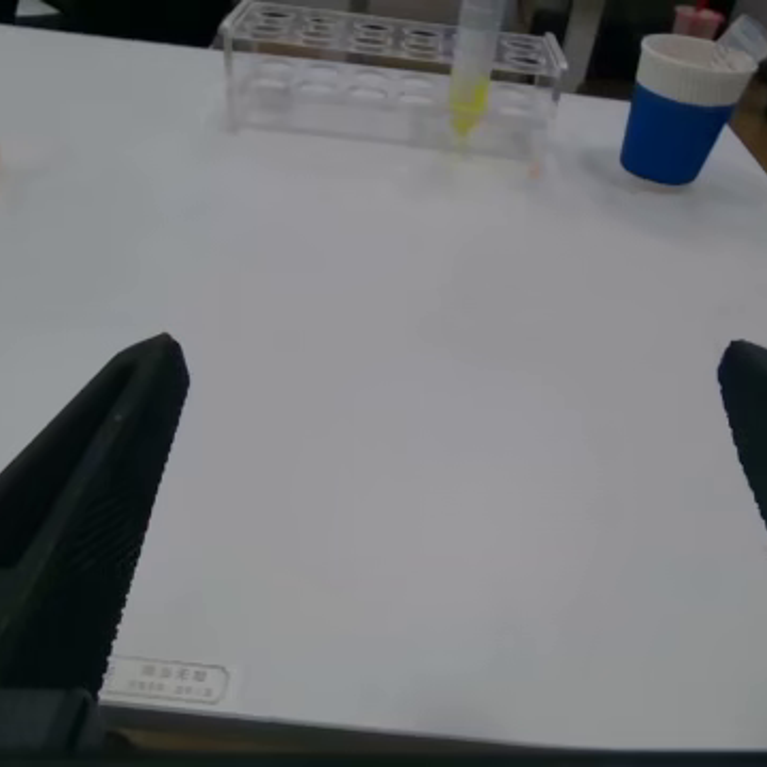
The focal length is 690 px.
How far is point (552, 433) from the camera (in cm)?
31.7
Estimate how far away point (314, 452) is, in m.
0.29
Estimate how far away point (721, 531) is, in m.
0.29
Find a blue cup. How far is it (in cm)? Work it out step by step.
Position in the image: (693, 73)
Opposite edges: (631, 101), (727, 120)
Size in pixels = √((727 − 631)² + (120 − 101)²) = 98 px
Actual size ≈ 6.5 cm
Distance from the camera = focal length × actual size / size in pixels = 690 × 6.5 / 98 = 45.8 cm
